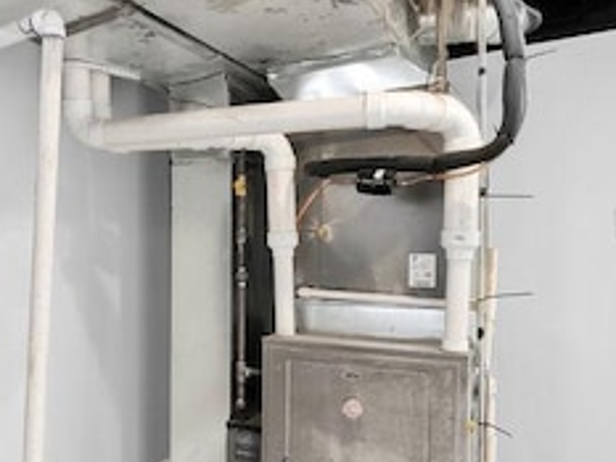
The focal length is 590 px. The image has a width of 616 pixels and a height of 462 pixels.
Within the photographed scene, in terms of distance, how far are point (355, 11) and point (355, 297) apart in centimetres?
106

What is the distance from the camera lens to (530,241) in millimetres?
2922

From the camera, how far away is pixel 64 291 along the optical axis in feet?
7.76

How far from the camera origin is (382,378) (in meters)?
2.14

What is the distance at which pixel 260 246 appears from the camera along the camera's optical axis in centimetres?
258

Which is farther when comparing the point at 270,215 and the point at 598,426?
the point at 598,426

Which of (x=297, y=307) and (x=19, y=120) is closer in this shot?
(x=19, y=120)

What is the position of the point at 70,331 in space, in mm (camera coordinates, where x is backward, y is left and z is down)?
(-2382, 1049, 438)

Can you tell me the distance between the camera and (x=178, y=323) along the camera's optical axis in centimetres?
256

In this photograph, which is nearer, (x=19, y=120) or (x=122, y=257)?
(x=19, y=120)

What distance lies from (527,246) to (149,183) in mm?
1746

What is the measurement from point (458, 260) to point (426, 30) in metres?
0.91

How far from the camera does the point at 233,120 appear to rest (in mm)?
2057

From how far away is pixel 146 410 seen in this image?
9.34 ft

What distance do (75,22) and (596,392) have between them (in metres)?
2.54

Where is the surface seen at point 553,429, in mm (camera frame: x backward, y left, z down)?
(-2844, -979, 864)

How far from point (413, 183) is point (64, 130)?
54.7 inches

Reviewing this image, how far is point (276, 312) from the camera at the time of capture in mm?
2430

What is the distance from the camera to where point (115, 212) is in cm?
266

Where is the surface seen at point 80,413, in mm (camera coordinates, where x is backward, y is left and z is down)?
(-2420, 1021, 811)

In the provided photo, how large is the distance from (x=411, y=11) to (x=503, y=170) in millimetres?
870
